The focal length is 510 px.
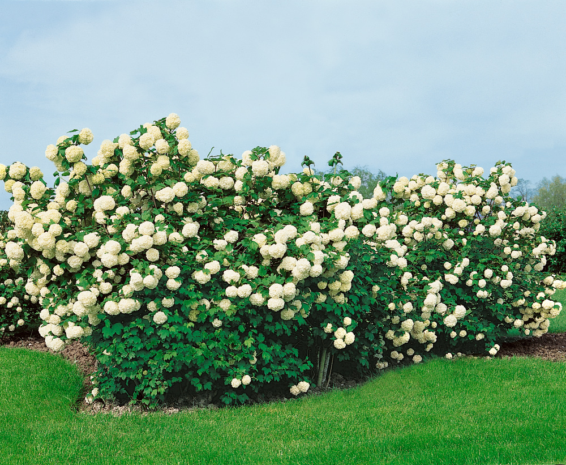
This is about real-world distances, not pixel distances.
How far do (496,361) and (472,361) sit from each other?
1.21 ft

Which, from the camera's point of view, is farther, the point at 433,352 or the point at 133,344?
the point at 433,352

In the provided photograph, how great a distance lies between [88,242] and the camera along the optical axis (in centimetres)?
500

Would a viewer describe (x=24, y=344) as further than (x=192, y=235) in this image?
Yes

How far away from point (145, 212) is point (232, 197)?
93 cm

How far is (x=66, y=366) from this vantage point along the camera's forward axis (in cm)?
730

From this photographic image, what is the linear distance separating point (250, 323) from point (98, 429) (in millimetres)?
1773

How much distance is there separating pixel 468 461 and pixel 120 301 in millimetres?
3377

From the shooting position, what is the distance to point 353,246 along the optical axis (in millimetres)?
5875

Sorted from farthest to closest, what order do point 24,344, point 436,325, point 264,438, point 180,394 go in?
point 24,344 → point 436,325 → point 180,394 → point 264,438

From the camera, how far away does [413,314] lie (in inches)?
263

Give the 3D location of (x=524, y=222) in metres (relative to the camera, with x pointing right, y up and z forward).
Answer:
(3.69, 0.16, 7.83)

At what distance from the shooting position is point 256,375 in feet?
17.9

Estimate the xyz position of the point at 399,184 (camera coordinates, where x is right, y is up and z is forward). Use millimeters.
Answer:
(1553, 632, 6812)

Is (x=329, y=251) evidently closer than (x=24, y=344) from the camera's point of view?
Yes

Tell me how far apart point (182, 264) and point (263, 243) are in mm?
860

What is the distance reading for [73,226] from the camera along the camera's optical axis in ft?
18.1

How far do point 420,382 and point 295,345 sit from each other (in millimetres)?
1568

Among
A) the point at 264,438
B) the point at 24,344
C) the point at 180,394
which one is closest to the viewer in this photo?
the point at 264,438

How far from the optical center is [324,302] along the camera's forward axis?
5.55 meters

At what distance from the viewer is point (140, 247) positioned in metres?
4.92

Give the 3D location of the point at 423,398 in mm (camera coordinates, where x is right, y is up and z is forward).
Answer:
(1541, -1817, 5617)

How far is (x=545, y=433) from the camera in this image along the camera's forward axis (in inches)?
184
